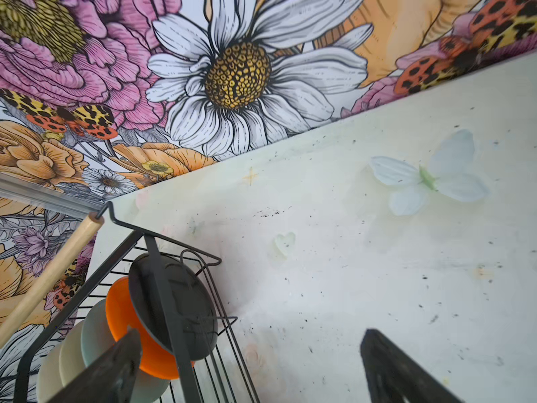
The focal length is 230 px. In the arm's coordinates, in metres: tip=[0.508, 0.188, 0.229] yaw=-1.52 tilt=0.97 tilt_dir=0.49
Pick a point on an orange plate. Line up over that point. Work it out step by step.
Orange plate: at (122, 319)
Where the gripper would land: (346, 320)
Error right in the picture ≈ -0.187 m
Error up in the picture ≈ 0.004 m
Picture right, in the arm's axes = (cos(yaw), sin(yaw)) = (cos(-1.52), sin(-1.52)) = (0.051, -0.999)
Picture up, in the arm's axes = (-sin(yaw), cos(yaw)) = (0.999, 0.051)
Move = error right * picture right + error up * picture up = -0.187 * (0.051, -0.999) + 0.004 * (0.999, 0.051) = (-0.006, 0.187) m
Target = tip + move = (0.508, 0.188) + (-0.006, 0.187) = (0.502, 0.375) m
Distance to move = sqrt((-0.006)^2 + 0.187^2) = 0.187 m
Already lined up (within 0.02 m)? 0.187 >= 0.02, so no
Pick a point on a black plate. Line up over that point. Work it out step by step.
Black plate: at (194, 304)
Where the gripper would land: (346, 320)
Error right in the picture ≈ -0.163 m
Error up in the picture ≈ 0.017 m
Picture right, in the arm's axes = (cos(yaw), sin(yaw)) = (cos(-1.52), sin(-1.52)) = (0.051, -0.999)
Picture up, in the arm's axes = (-sin(yaw), cos(yaw)) = (0.999, 0.051)
Move = error right * picture right + error up * picture up = -0.163 * (0.051, -0.999) + 0.017 * (0.999, 0.051) = (0.009, 0.164) m
Target = tip + move = (0.508, 0.188) + (0.009, 0.164) = (0.517, 0.352) m
Distance to move = sqrt(0.009^2 + 0.164^2) = 0.164 m
Already lined up (within 0.02 m)? 0.164 >= 0.02, so no
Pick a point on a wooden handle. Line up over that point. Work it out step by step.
Wooden handle: at (91, 224)
Where the gripper would land: (346, 320)
Error right in the picture ≈ -0.218 m
Error up in the picture ≈ 0.095 m
Picture right, in the arm's axes = (cos(yaw), sin(yaw)) = (cos(-1.52), sin(-1.52)) = (0.051, -0.999)
Picture up, in the arm's axes = (-sin(yaw), cos(yaw)) = (0.999, 0.051)
Move = error right * picture right + error up * picture up = -0.218 * (0.051, -0.999) + 0.095 * (0.999, 0.051) = (0.084, 0.223) m
Target = tip + move = (0.508, 0.188) + (0.084, 0.223) = (0.592, 0.411) m
Distance to move = sqrt(0.084^2 + 0.223^2) = 0.238 m
Already lined up (within 0.02 m)? 0.238 >= 0.02, so no
